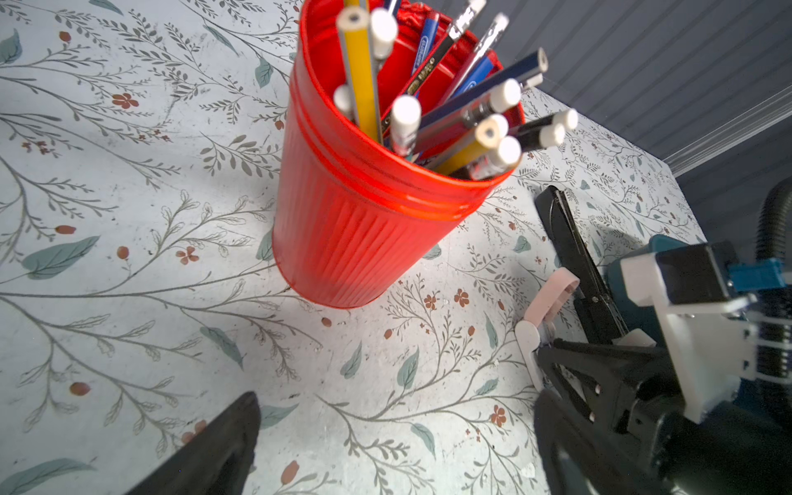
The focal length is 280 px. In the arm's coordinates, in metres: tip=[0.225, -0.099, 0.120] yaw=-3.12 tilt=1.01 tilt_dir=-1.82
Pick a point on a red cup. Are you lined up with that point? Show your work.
Red cup: at (367, 210)
Where the gripper would land, going straight down: (327, 408)
Gap right in the image ≈ -0.017 m (as if seen from straight overhead; perspective puts the point's pixel right of the landing spot)
Gap up in the image ≈ 0.061 m
Image right, in the arm's axes = (cos(yaw), sin(yaw)) = (cos(-3.12), sin(-3.12)) = (-1.000, -0.022)
Image up, in the arm's axes = (-sin(yaw), cos(yaw)) = (0.022, -1.000)
Move = gap right · image right + gap up · image up = -0.017 · (-1.000, -0.022) + 0.061 · (0.022, -1.000) = (0.018, -0.061) m
New position = tip + move = (0.225, -0.099) + (0.018, -0.061) = (0.243, -0.160) m
Distance to move = √(0.018² + (-0.061)²) = 0.064 m
Lined up (within 0.02 m)? 0.064 ≥ 0.02, so no
